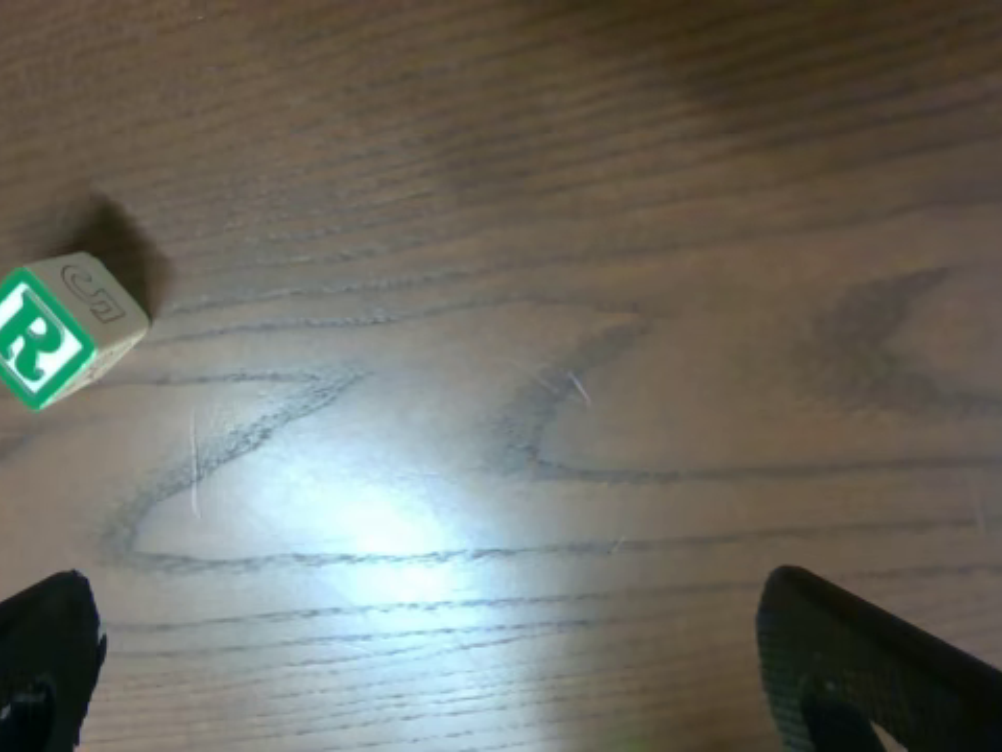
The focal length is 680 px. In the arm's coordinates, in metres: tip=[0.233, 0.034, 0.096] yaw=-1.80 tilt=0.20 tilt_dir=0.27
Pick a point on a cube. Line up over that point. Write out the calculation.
Cube: at (59, 322)
Where the gripper would land: (455, 396)
Offset right in the image ≈ -0.102 m
Offset up in the image ≈ 0.025 m
Image right, in the arm's axes = (cos(yaw), sin(yaw)) = (cos(-1.80), sin(-1.80)) = (-0.227, -0.974)
Image up, in the arm's axes = (-sin(yaw), cos(yaw)) = (0.974, -0.227)
Move = offset right × image right + offset up × image up = -0.102 × (-0.227, -0.974) + 0.025 × (0.974, -0.227) = (0.048, 0.094) m
New position = tip + move = (0.233, 0.034) + (0.048, 0.094) = (0.281, 0.128) m
Distance to move = √(0.048² + 0.094²) = 0.106 m
Lined up to begin with (within 0.02 m)? 0.106 ≥ 0.02, so no
